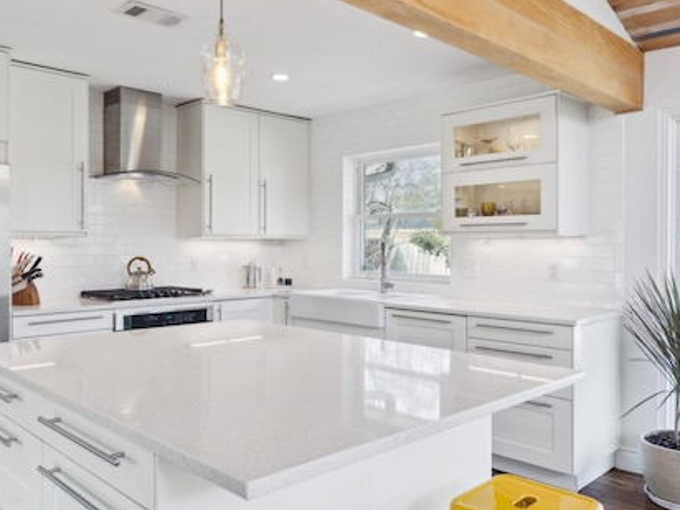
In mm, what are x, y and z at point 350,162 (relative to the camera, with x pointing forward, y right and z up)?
(5258, 88, 784)

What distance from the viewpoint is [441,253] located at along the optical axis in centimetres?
471

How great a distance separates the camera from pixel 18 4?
9.31 ft

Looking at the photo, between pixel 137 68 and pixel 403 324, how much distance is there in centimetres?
235

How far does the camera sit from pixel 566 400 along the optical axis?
10.7 feet

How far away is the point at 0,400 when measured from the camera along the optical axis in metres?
2.00

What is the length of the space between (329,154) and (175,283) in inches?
66.6

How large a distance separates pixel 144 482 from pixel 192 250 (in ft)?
13.0

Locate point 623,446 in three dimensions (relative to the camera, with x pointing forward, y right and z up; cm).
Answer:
(368, 164, -111)

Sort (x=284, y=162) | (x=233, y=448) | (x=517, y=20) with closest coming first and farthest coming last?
(x=233, y=448)
(x=517, y=20)
(x=284, y=162)

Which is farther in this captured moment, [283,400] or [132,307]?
[132,307]

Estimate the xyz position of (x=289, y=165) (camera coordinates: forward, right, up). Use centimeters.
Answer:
(533, -44, 77)

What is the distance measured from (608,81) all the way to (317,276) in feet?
9.46

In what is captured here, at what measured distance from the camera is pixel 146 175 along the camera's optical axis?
173 inches

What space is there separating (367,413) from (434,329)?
2414mm

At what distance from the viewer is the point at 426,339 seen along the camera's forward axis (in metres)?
3.82

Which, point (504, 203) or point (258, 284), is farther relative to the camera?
point (258, 284)

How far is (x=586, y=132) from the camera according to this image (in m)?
3.83

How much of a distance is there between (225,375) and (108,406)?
0.43 metres

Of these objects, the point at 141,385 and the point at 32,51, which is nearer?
the point at 141,385

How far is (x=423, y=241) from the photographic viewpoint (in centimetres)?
481

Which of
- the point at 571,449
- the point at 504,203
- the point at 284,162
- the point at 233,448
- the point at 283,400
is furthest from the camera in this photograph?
the point at 284,162

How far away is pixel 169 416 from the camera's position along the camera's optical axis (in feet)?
4.50
